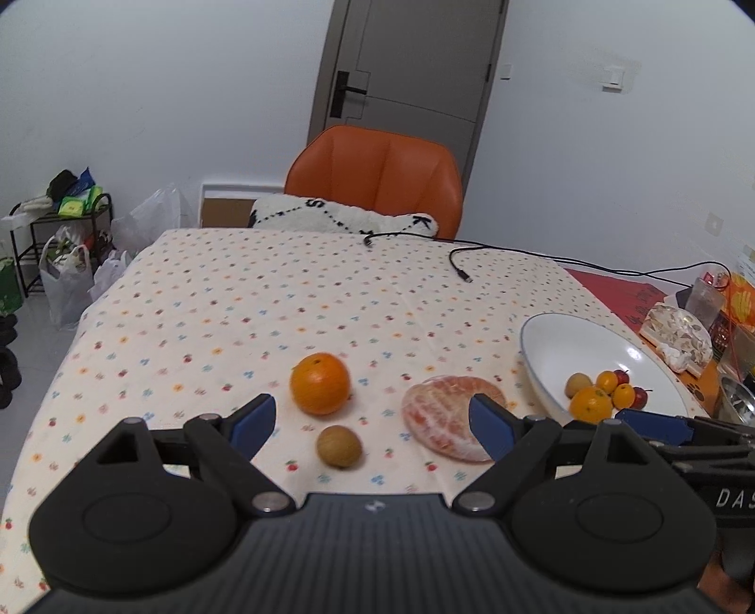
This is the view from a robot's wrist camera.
Width-wise, the orange at pixel column 321, row 384 comes in at 4.0cm.
The orange at pixel column 321, row 384 appears at a camera distance of 22.0cm.
